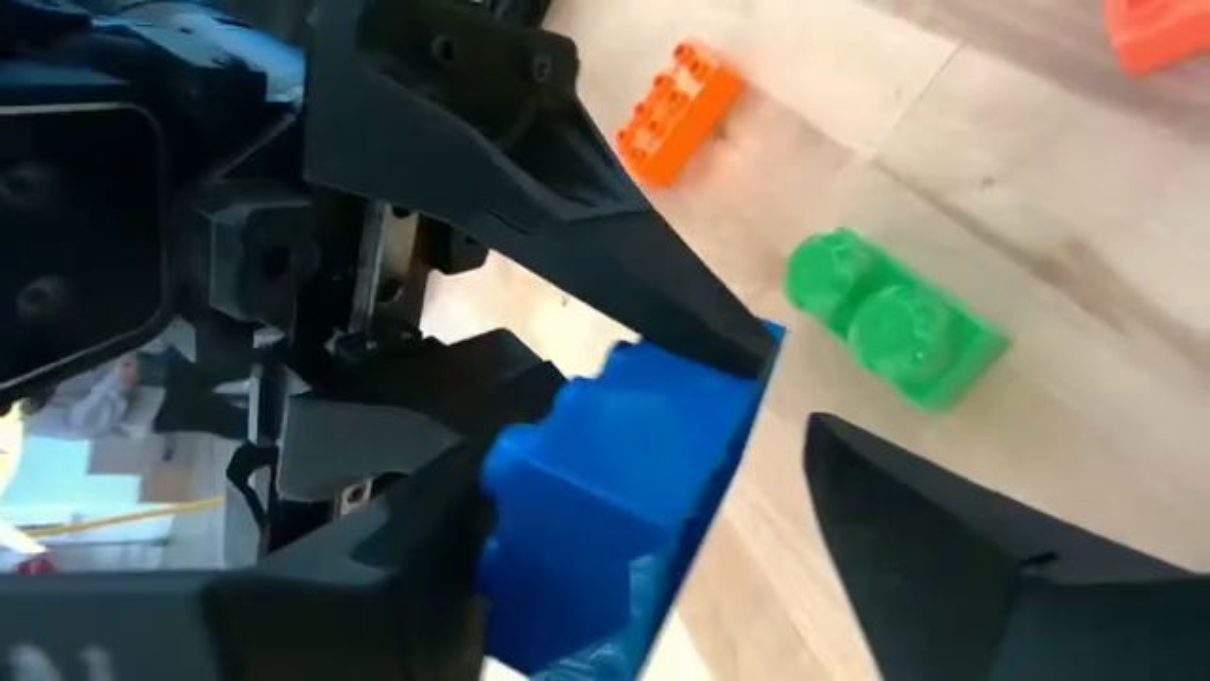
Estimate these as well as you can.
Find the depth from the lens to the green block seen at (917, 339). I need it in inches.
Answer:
About 6.6 in.
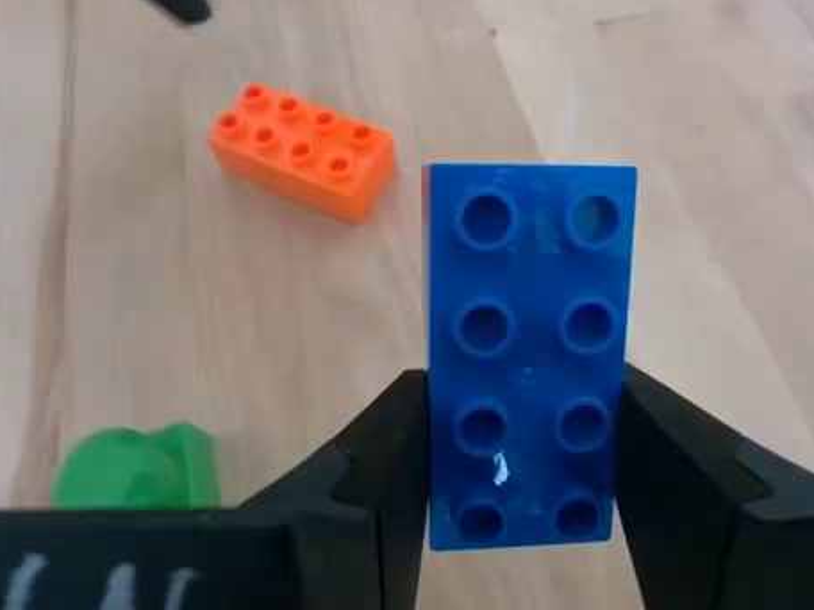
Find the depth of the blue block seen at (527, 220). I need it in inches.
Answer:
About 3.4 in.
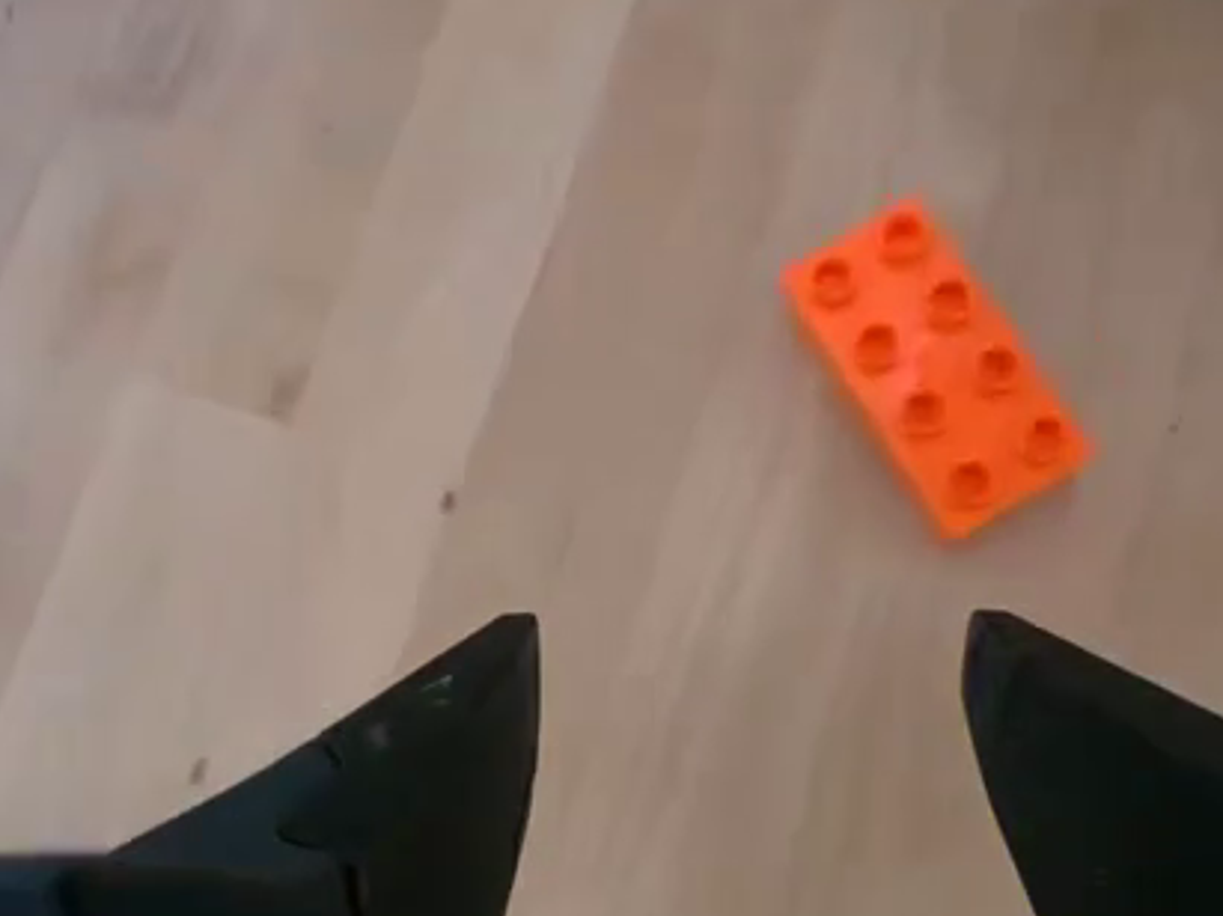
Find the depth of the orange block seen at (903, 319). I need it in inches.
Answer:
About 7.4 in.
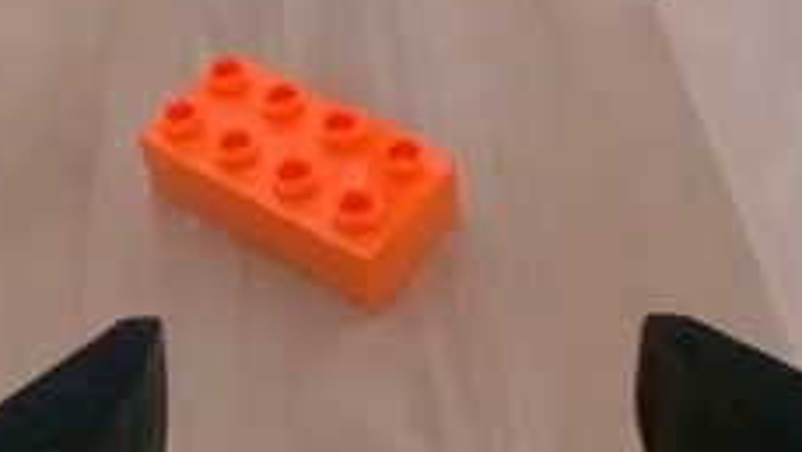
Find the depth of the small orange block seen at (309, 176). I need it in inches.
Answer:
About 8.9 in.
